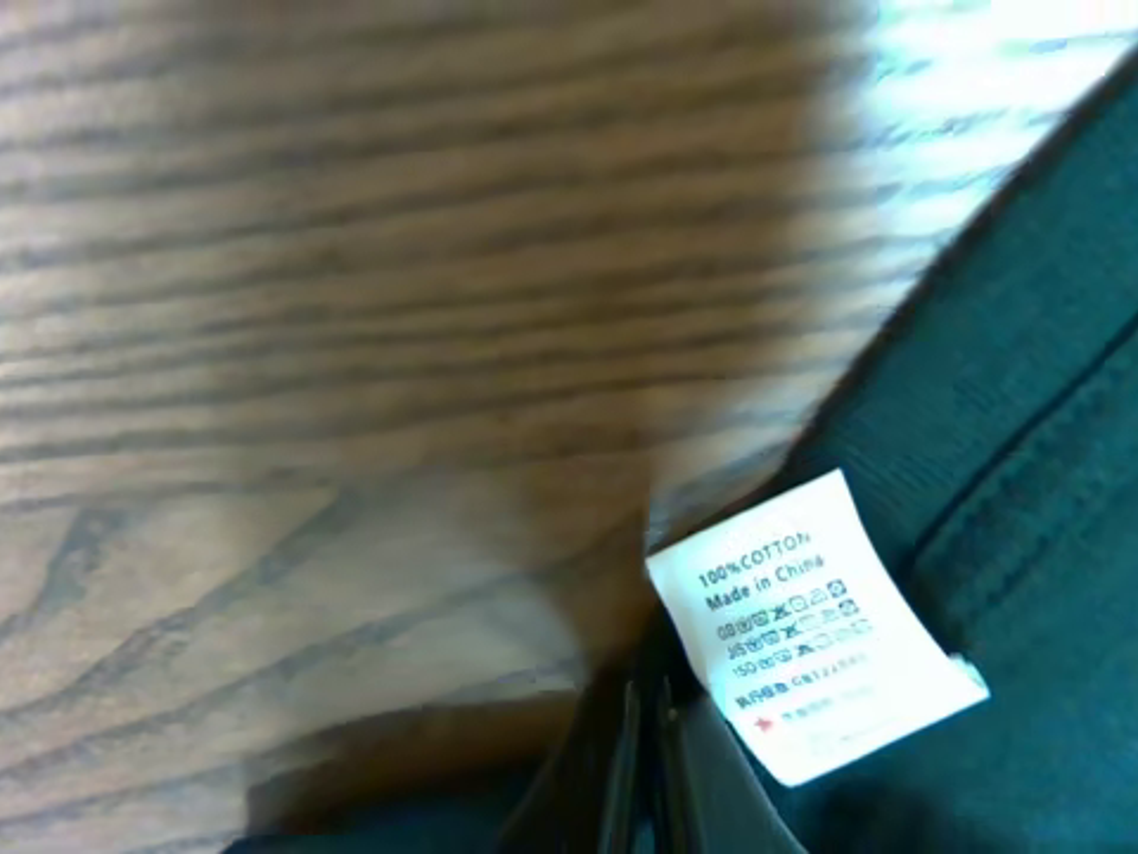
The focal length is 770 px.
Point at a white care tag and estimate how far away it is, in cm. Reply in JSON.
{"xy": [830, 677], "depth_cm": 8.6}
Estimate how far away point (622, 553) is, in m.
0.091
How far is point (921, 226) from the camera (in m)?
0.073
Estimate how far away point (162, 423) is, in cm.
8.7
